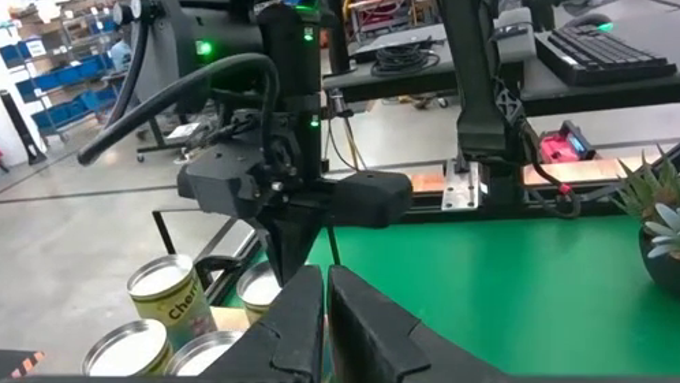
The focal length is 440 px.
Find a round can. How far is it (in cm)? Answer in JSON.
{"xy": [260, 289], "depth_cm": 37.1}
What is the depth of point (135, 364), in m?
0.320
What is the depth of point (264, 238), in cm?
35.8
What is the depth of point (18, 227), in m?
3.689
